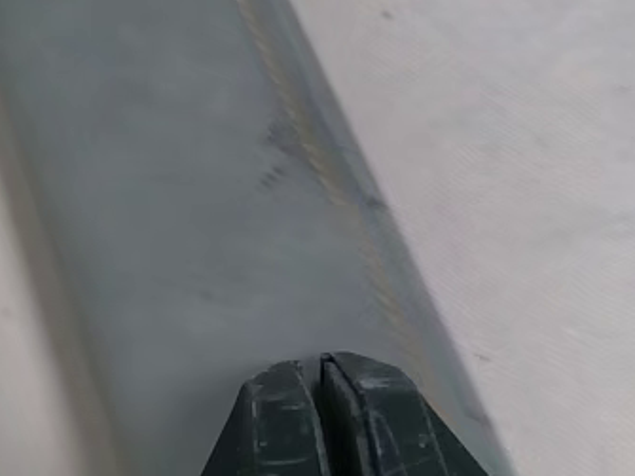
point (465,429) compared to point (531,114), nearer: point (465,429)
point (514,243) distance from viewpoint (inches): 5.2
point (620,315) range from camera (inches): 5.1
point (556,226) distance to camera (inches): 5.3
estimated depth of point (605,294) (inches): 5.1
